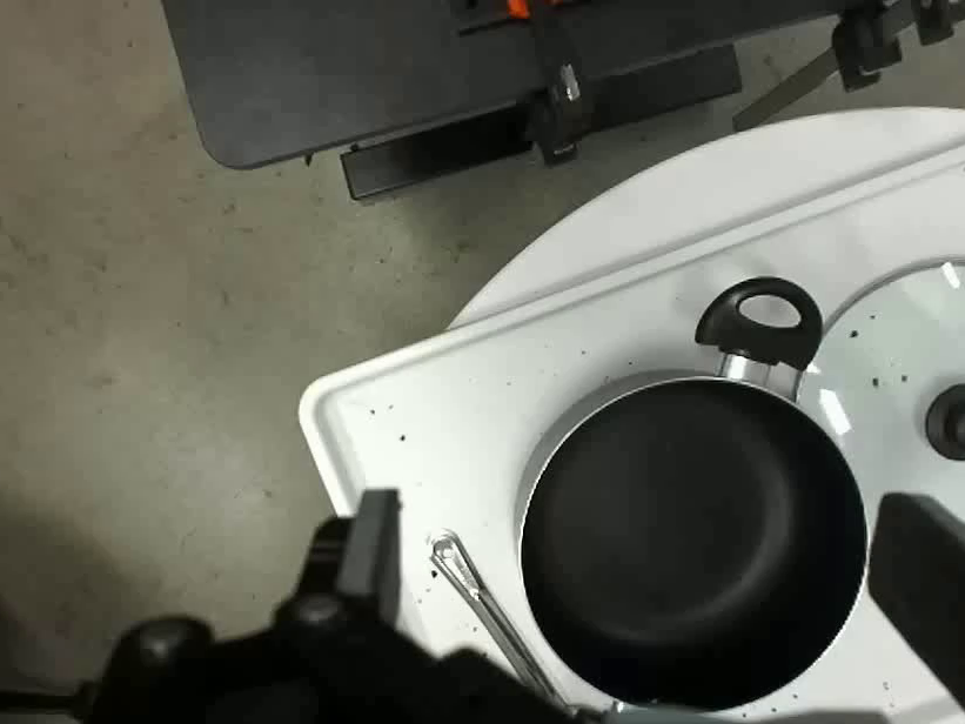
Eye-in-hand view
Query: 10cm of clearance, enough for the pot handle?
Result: yes
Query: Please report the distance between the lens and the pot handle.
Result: About 58.8cm.
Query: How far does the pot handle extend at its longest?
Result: 7.9cm.
